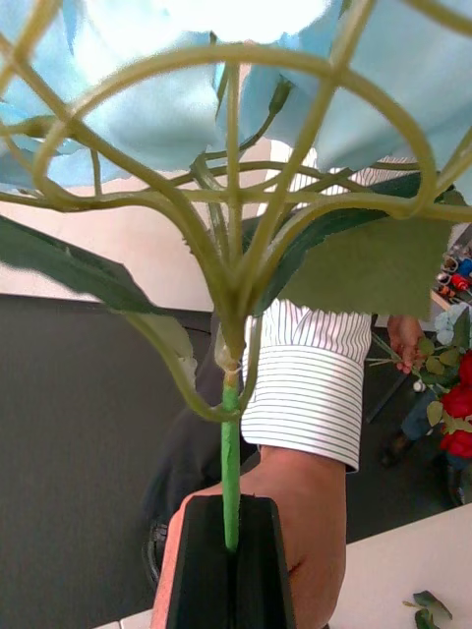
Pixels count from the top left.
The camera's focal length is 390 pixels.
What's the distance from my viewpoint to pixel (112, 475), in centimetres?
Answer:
129.4 cm
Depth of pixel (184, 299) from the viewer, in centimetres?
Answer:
231.4 cm
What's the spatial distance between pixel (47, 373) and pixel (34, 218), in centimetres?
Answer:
66.0 cm
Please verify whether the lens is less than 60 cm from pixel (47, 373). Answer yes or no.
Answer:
no
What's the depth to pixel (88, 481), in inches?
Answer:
49.2 in
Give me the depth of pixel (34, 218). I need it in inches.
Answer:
64.0 in
